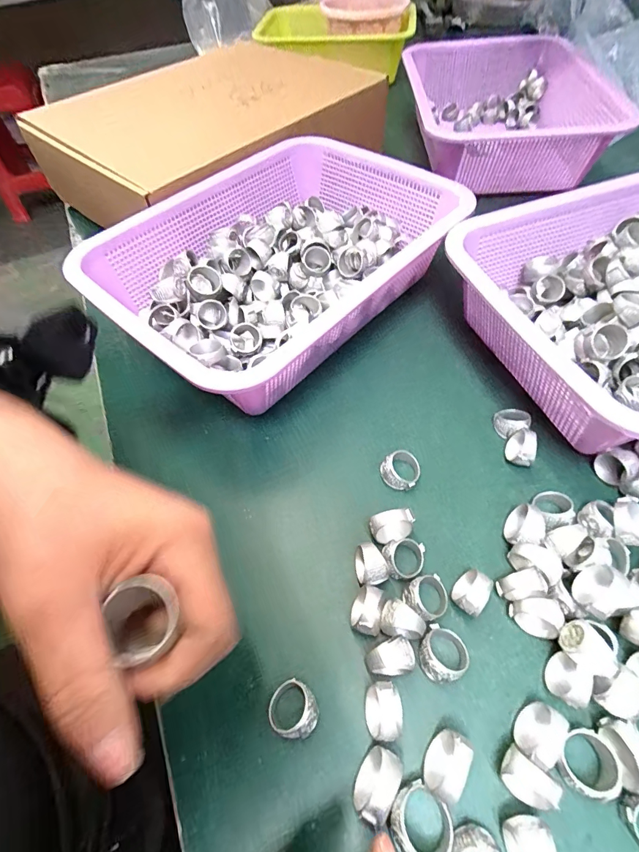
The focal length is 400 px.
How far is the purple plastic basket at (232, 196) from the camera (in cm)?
37.0
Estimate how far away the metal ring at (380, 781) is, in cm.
18.9
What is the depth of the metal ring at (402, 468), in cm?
28.7
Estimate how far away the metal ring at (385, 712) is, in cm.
20.7
